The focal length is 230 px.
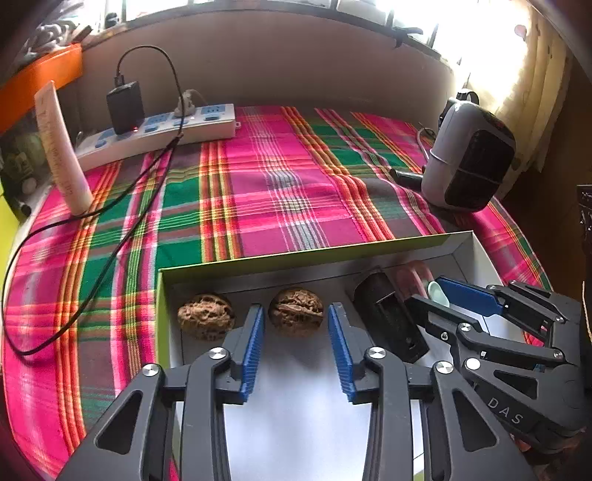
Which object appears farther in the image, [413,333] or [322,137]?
[322,137]

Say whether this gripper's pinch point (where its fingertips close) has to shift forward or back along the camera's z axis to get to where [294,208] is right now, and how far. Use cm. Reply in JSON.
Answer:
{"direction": "forward", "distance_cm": 6.1}

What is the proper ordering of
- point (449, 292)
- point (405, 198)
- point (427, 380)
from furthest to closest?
1. point (405, 198)
2. point (449, 292)
3. point (427, 380)

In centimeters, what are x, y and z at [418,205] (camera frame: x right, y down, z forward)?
(13.6, -5.2, 22.5)

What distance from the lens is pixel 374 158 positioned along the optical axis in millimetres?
271

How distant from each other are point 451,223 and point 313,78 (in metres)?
0.379

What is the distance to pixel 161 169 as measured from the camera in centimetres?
20.6

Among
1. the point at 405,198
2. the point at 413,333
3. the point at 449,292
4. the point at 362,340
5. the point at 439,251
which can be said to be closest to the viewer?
the point at 362,340

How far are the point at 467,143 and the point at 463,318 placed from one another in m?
0.168

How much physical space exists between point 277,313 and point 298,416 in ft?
0.199

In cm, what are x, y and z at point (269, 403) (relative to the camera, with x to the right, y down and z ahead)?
(-1.4, 8.3, 10.3)

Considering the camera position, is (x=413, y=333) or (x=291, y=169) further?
(x=291, y=169)

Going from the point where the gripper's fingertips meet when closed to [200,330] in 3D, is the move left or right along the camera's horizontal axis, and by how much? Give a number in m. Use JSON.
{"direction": "left", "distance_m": 0.047}

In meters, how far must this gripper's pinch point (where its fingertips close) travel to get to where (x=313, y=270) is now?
0.026

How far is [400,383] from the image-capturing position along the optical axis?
0.194 feet

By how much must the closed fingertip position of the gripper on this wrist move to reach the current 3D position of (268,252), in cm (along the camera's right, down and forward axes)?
(-1.9, -3.4, 3.0)

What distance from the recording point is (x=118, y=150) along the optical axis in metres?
0.204

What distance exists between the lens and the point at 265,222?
0.582ft

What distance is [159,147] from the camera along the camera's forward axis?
225 millimetres

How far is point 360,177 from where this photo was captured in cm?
23.8

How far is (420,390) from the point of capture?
0.197 ft

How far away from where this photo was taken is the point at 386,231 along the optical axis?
0.634 ft

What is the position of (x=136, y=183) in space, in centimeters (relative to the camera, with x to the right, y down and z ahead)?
(-16.9, -7.2, 19.0)

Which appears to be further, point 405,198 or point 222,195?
point 405,198

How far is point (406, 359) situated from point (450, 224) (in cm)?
18.0

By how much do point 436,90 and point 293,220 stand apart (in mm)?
605

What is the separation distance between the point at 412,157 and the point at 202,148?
0.995ft
